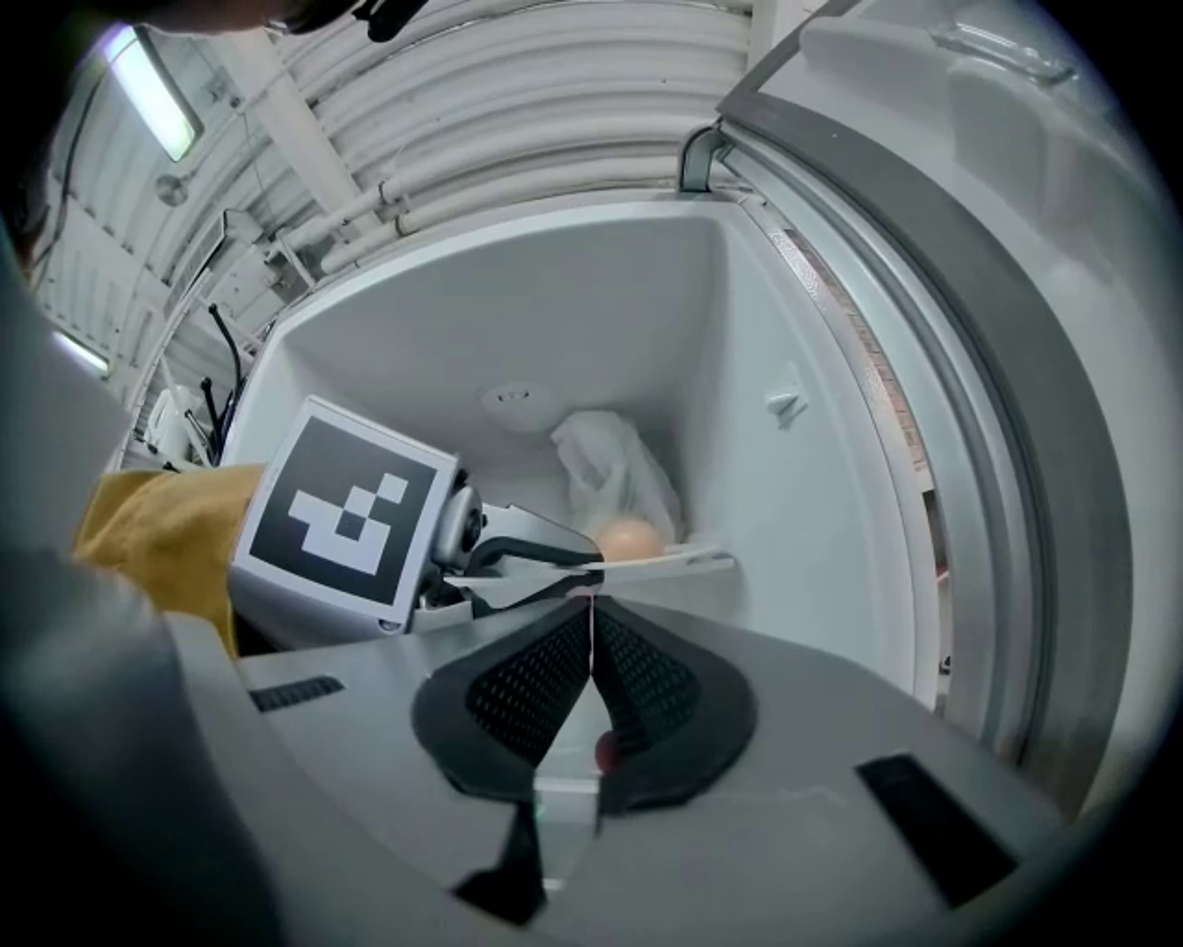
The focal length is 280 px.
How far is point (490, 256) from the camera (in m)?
0.167
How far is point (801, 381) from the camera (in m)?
0.122
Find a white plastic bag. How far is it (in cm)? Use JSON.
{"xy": [618, 478], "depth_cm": 34.1}
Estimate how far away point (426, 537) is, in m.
0.077
